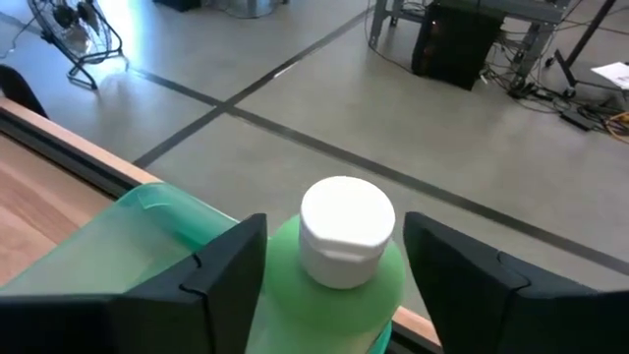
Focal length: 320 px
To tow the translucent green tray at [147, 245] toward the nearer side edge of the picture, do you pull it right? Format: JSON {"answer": "no"}
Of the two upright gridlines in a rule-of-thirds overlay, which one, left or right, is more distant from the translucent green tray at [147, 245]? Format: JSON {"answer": "right"}
